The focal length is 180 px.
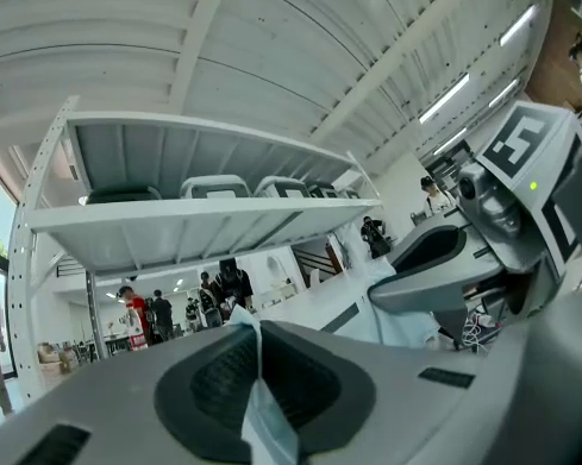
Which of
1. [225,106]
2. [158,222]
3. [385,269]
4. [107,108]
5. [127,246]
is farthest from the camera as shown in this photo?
[225,106]

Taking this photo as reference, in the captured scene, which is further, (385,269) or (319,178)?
(319,178)

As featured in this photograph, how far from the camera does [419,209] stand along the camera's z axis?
439.7cm

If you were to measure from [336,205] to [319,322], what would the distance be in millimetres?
592

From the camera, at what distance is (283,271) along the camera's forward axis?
13.437 ft

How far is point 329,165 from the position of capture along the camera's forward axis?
1.407 meters

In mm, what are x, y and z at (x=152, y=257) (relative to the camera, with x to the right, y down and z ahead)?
(-620, 120, 664)

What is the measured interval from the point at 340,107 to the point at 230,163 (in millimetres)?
1983

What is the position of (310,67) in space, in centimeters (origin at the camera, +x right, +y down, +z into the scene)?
(26.5, -166.3, 145.2)

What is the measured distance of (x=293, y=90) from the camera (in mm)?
1665

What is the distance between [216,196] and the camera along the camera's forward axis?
2.119ft

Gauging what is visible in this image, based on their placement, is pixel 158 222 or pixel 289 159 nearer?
pixel 158 222

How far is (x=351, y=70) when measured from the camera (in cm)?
164.8

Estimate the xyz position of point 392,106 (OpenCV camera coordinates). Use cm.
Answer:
(174.3, -202.9, 249.0)

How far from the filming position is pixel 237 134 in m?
0.732

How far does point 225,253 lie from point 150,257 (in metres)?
0.453

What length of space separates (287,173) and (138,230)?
104.8 cm

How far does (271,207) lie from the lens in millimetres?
619

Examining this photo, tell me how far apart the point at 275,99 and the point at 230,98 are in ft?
1.665

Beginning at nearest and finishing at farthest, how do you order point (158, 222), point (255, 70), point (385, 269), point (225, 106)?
point (385, 269), point (158, 222), point (255, 70), point (225, 106)

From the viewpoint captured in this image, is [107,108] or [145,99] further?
[145,99]

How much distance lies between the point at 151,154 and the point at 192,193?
31.5 centimetres

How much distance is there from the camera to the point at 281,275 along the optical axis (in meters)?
4.155
